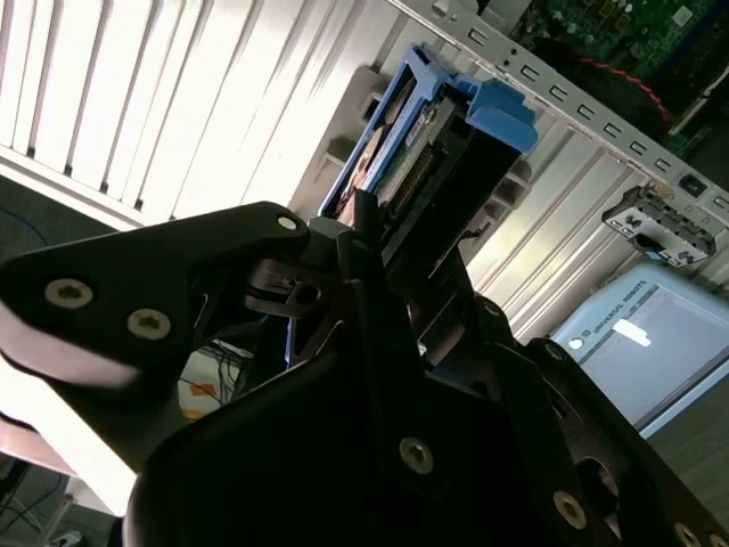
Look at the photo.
Q1. Estimate depth: point (138, 198). A rough figure will do.
A1. 50cm

Q2. Tell me which of point (84, 307) and point (685, 492) sits nearer to the lens.
A2. point (84, 307)

Q3. How far off is point (189, 381) from whoever took this picture? A rough figure will do.
A3. 160cm

Q4. Given point (24, 407) and point (631, 222), return the one closer to the camera.
A4. point (24, 407)

